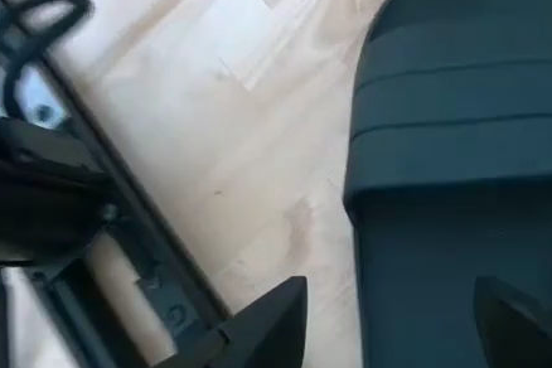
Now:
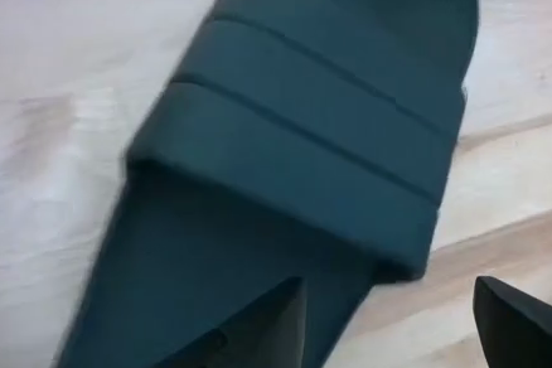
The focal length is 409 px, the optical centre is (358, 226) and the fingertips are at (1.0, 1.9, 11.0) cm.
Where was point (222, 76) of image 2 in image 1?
[378, 116]
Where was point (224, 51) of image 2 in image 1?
[373, 101]
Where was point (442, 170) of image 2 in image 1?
out of view
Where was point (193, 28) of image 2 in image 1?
[349, 107]
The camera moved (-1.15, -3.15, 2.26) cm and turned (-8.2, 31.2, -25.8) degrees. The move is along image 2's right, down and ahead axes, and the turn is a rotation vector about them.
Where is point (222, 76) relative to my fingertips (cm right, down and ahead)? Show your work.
Same point in image 1: (378, 116)
Lens distortion: small
With the camera's turn undone = (378, 116) rotated by (8.2, -31.2, 25.8) degrees = (213, 5)
Disparity in y = 5 − 76 = -71 px
Pixels from centre = 5 − 226 = -221 px
Depth = (focal length × move down − pixels from centre × move ahead) ÷ disparity = (409 × (-3.15) − (-221) × 2.26) ÷ (-71) = (-1288.35 − (-499.46)) ÷ (-71) = -788.89 ÷ (-71) = 11.1 cm
Right of the camera = (x − centre x) × depth ÷ focal length = (222 − 358) × 11.1 ÷ 409 = -3.7 cm
Down from the camera = (y − centre y) × depth ÷ focal length = (76 − 226) × 11.1 ÷ 409 = -4.1 cm
From the fingertips = (right, down, depth) − fingertips = (-3.7, -4.1, 11.1) − (1.0, 1.9, 11.0) = (-4.7, -6.0, 0.1) cm
Between the fingers? no
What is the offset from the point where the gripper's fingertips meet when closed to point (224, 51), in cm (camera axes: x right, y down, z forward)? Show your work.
Same point in image 1: (373, 101)
Lens distortion: small
With the camera's turn undone = (373, 101) rotated by (8.2, -31.2, 25.8) degrees = (215, -14)
Disparity in y = -14 − 51 = -65 px
Pixels from centre = -14 − 226 = -240 px
Depth = (focal length × move down − pixels from centre × move ahead) ÷ disparity = (409 × (-3.15) − (-240) × 2.26) ÷ (-65) = (-1288.35 − (-542.4)) ÷ (-65) = -745.95 ÷ (-65) = 11.5 cm
Right of the camera = (x − centre x) × depth ÷ focal length = (224 − 358) × 11.5 ÷ 409 = -3.8 cm
Down from the camera = (y − centre y) × depth ÷ focal length = (51 − 226) × 11.5 ÷ 409 = -4.9 cm
From the fingertips = (right, down, depth) − fingertips = (-3.8, -4.9, 11.5) − (1.0, 1.9, 11.0) = (-4.8, -6.8, 0.5) cm
Between the fingers? no
